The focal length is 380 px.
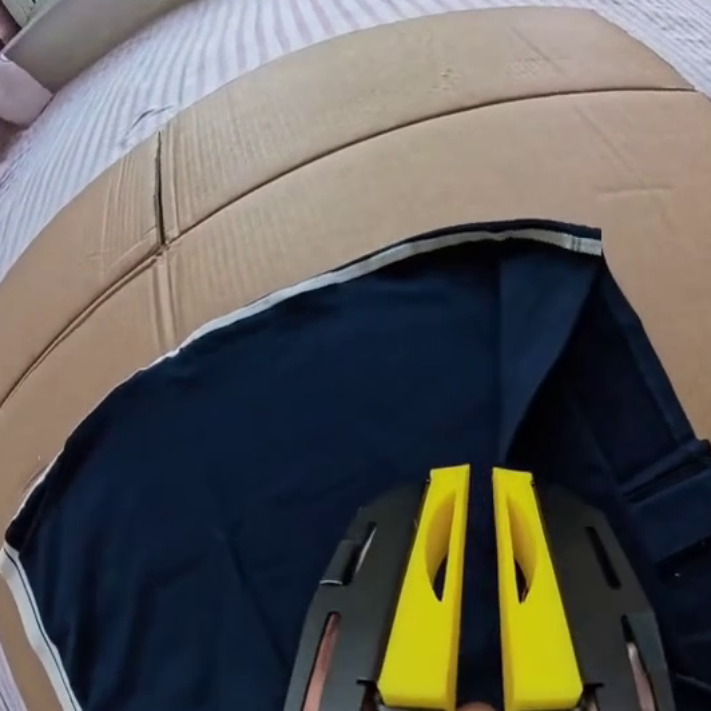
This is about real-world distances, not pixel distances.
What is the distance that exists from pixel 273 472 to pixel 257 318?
17.4 centimetres

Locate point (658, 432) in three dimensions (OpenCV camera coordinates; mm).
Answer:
(296, 59, 286)

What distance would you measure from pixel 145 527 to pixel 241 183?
0.491 m

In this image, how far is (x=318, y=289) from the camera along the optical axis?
1.430 feet

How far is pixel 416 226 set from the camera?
1.476 feet

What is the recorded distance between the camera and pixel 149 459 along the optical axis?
0.438 metres

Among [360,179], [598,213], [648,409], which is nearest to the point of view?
[648,409]

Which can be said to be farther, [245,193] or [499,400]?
[245,193]

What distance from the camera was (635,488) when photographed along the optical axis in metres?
0.272

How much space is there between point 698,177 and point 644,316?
307 millimetres

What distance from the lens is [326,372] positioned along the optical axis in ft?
1.307

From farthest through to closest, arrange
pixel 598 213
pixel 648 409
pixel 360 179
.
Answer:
pixel 360 179
pixel 598 213
pixel 648 409

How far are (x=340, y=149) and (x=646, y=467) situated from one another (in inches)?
22.67

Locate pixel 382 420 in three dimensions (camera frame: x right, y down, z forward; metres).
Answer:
(0.026, 0.062, 0.364)

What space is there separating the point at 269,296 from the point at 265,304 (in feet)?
0.034

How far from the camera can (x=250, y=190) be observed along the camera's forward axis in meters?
0.562

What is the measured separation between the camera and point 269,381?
415 mm

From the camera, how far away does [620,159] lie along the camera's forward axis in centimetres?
42.9

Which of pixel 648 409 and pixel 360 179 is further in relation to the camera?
pixel 360 179

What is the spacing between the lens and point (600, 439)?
0.990 ft

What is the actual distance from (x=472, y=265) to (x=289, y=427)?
25.7 centimetres

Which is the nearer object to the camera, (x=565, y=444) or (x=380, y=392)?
(x=565, y=444)

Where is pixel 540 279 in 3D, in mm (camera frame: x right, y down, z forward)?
(187, -89, 369)
